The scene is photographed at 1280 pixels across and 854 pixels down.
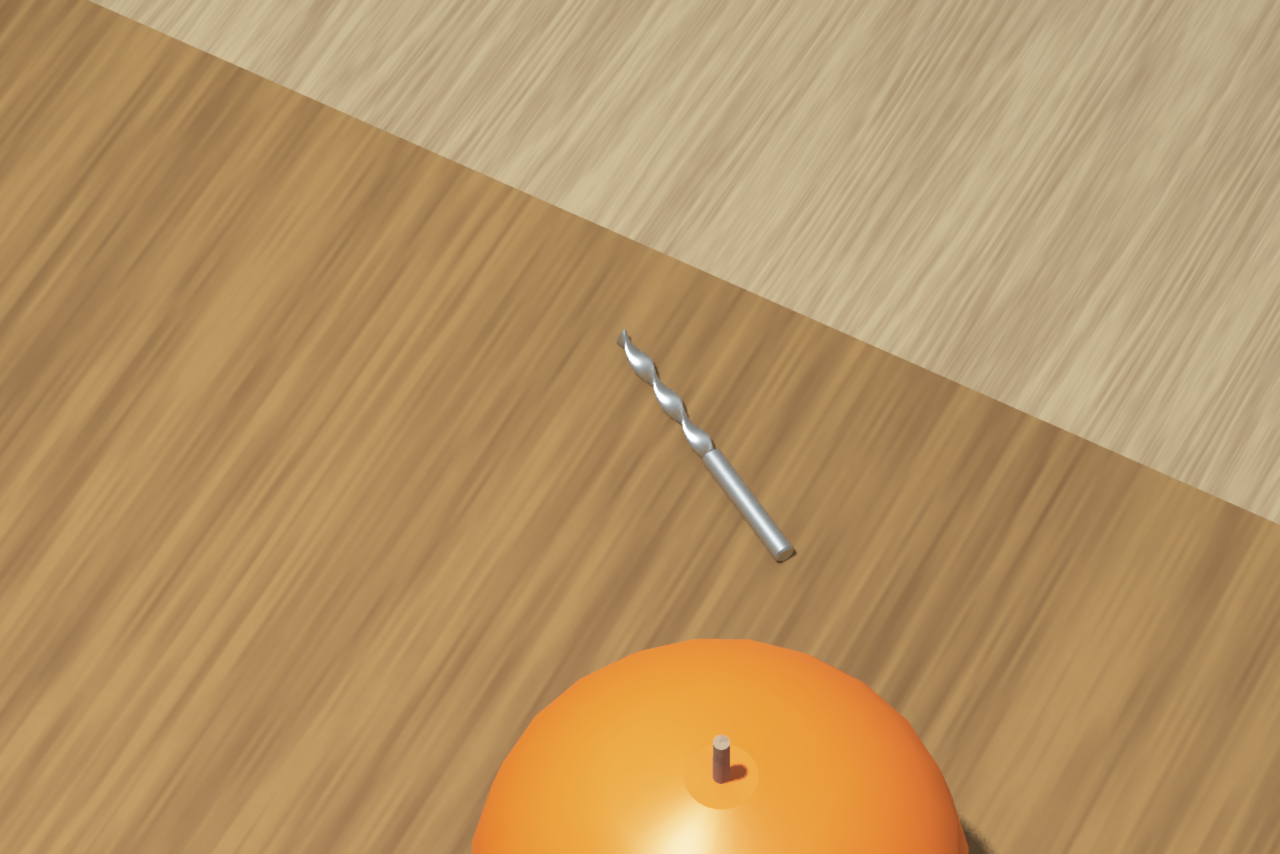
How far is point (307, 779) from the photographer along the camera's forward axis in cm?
72.4

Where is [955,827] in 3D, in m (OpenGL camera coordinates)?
(0.047, -0.060, -0.663)

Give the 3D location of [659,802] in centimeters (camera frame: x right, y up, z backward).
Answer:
(0.3, -5.5, -64.3)

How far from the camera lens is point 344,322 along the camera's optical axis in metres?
0.774

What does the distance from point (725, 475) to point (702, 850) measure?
0.125 m

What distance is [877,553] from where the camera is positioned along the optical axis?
2.451 feet

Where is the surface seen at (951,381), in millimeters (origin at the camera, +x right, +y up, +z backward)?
(54, 8, -766)

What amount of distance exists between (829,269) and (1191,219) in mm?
65

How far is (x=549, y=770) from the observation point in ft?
2.146

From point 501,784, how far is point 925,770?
0.064 metres

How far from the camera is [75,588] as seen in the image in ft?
2.443

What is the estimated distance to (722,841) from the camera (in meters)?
0.639

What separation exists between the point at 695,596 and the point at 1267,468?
0.332ft

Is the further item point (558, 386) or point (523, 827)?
point (558, 386)

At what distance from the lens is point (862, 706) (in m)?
0.661

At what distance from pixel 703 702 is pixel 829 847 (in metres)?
0.030

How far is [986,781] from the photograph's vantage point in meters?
0.723

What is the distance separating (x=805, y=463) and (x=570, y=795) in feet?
0.409

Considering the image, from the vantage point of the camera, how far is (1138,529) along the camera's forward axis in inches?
29.49

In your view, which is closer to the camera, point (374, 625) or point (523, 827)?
point (523, 827)

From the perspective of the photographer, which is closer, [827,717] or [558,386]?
[827,717]
